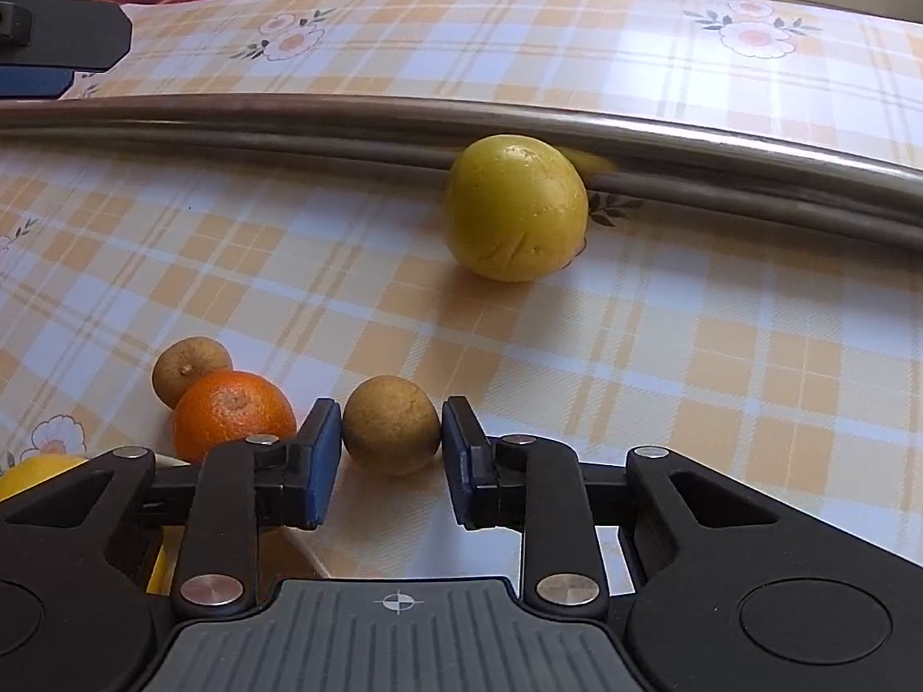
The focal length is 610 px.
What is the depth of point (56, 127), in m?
0.362
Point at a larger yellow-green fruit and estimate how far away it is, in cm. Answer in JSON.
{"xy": [517, 209], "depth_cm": 16.9}
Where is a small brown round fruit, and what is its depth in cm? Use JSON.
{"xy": [391, 432], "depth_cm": 13.3}
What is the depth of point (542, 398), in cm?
17.1
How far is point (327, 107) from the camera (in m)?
0.245
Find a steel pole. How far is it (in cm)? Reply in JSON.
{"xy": [258, 118], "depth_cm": 26.3}
